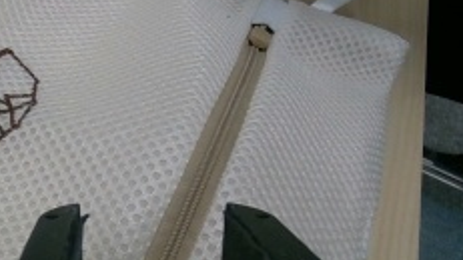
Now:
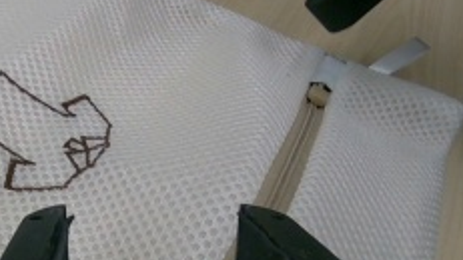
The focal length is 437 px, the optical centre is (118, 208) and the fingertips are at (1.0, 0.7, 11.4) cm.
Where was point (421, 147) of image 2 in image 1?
[365, 86]
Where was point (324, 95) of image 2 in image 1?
[266, 37]
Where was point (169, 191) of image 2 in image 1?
[101, 148]
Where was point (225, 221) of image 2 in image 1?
[162, 176]
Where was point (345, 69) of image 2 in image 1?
[287, 8]
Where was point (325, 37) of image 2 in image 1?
out of view
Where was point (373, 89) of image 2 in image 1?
[316, 28]
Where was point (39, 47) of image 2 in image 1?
out of view
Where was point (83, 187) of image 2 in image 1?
[8, 150]
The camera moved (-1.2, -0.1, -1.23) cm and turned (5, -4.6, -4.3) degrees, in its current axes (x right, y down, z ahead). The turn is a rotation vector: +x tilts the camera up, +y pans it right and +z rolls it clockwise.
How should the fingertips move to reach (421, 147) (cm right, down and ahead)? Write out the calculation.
Match in image 1: (365, 86)
Lens distortion: small
With the camera's turn undone = (365, 86) rotated by (-5, 4.6, 4.3) degrees = (416, 142)
Disparity in x = 416 − 421 = -5 px, too small to triangulate
Depth by eye ≈ 21.7 cm
Right of the camera ≈ 15.3 cm
Down from the camera ≈ -3.1 cm
Offset = (right, down, depth) − fingertips = (15.3, -3.1, 21.7) − (1.0, 0.7, 11.4) = (14.3, -3.8, 10.3) cm
Between the fingers? no
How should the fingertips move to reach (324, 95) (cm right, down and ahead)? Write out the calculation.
Match in image 1: (266, 37)
Lens distortion: small
With the camera's turn undone = (266, 37) rotated by (-5, 4.6, 4.3) degrees = (312, 88)
Disparity in x = 312 − 324 = -12 px
Pixels from centre = 312 − 118 = 194 px
Depth = (focal length × move right − pixels from centre × move ahead) / disparity = (437 × (-1.2) − 194 × (-1.23)) / (-12) = (-524.4 − (-238.62)) / (-12) = -285.78 / (-12) = 23.8 cm
Right of the camera = (x − centre x) × depth / focal length = (324 − 118) × 23.8 / 437 = 11.2 cm
Down from the camera = (y − centre y) × depth / focal length = (95 − 208) × 23.8 / 437 = -6.2 cm
Offset = (right, down, depth) − fingertips = (11.2, -6.2, 23.8) − (1.0, 0.7, 11.4) = (10.2, -6.9, 12.4) cm
Between the fingers? no
